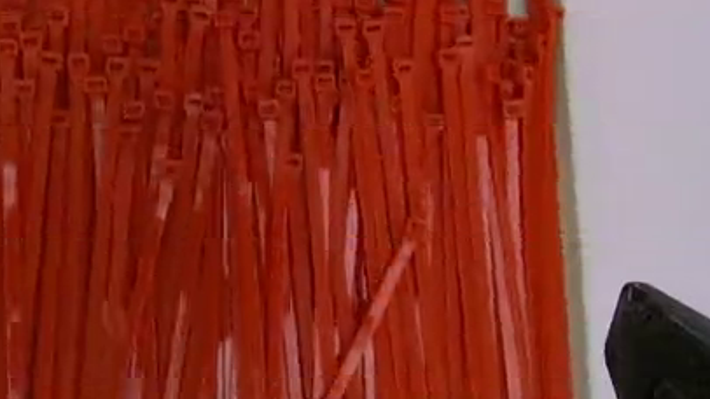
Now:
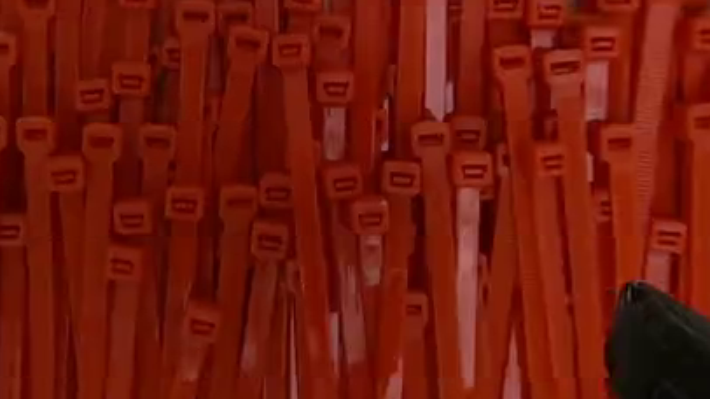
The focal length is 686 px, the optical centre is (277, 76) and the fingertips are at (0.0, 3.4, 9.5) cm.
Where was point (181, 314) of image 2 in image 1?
[160, 163]
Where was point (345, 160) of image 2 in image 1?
[255, 79]
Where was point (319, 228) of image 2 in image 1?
[239, 117]
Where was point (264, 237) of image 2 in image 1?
[209, 120]
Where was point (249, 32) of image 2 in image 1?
[201, 8]
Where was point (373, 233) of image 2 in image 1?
[270, 117]
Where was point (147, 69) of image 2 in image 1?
[143, 28]
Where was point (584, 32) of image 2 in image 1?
[384, 12]
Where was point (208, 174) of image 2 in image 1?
[178, 86]
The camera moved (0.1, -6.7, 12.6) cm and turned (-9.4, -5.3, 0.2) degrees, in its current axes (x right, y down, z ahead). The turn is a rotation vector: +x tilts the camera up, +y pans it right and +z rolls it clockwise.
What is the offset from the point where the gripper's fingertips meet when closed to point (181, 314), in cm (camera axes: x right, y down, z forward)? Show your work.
Same point in image 1: (160, 163)
Lens distortion: small
Without the rotation = (160, 163) rotated by (9.4, 5.3, -0.2) degrees = (225, 50)
Disparity in y = 50 - 314 = -264 px
Pixels from centre = 50 - 76 = -26 px
Depth = (focal length × move down - pixels from centre × move ahead) / disparity = (686 × (-6.7) - (-26) × 12.6) / (-264) = (-4596.2 - (-327.6)) / (-264) = -4268.6 / (-264) = 16.2 cm
Right of the camera = (x - centre x) × depth / focal length = (181 - 277) × 16.2 / 686 = -2.3 cm
Down from the camera = (y - centre y) × depth / focal length = (314 - 76) × 16.2 / 686 = 5.6 cm
From the fingertips = (right, down, depth) - fingertips = (-2.3, 5.6, 16.2) - (0.0, 3.4, 9.5) = (-2.3, 2.2, 6.7) cm
Between the fingers? no
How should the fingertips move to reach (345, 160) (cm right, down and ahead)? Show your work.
Same point in image 1: (255, 79)
Lens distortion: small
Without the rotation = (255, 79) rotated by (9.4, 5.3, -0.2) degrees = (319, -35)
Disparity in y = -35 - 160 = -195 px
Pixels from centre = -35 - 76 = -111 px
Depth = (focal length × move down - pixels from centre × move ahead) / disparity = (686 × (-6.7) - (-111) × 12.6) / (-195) = (-4596.2 - (-1398.6)) / (-195) = -3197.6 / (-195) = 16.4 cm
Right of the camera = (x - centre x) × depth / focal length = (345 - 277) × 16.4 / 686 = 1.6 cm
Down from the camera = (y - centre y) × depth / focal length = (160 - 76) × 16.4 / 686 = 2.0 cm
From the fingertips = (right, down, depth) - fingertips = (1.6, 2.0, 16.4) - (0.0, 3.4, 9.5) = (1.6, -1.4, 6.9) cm
Between the fingers? no
